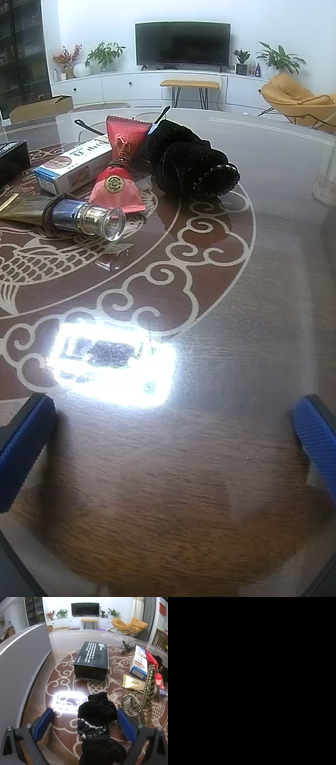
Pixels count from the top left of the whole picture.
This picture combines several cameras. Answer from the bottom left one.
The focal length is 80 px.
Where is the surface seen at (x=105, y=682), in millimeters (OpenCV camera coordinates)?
(41, 3, 147)

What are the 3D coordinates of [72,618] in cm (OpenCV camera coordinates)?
(-37.5, -204.9, 198.4)

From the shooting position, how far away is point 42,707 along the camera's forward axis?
0.382ft

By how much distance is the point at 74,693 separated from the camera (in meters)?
0.134

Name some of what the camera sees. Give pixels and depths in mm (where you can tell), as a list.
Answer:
- gold tube (132, 683): 137 mm
- grey panel (14, 658)
- blue-and-white carton (139, 661): 158 mm
- white-flecked band (93, 730)

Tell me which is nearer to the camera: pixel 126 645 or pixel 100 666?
pixel 100 666

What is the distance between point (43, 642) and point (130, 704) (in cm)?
24.4

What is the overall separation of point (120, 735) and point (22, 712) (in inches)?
6.62

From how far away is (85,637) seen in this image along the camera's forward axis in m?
0.299

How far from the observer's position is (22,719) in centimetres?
9.9

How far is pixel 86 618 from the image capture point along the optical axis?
1.938m

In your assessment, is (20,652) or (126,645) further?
(126,645)

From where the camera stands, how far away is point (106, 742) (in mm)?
57

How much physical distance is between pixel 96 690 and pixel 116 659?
117mm

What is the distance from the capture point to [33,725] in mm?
62

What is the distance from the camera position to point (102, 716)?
74 mm

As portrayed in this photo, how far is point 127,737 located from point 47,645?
268 mm

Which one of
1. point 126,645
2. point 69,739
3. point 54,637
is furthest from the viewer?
point 54,637
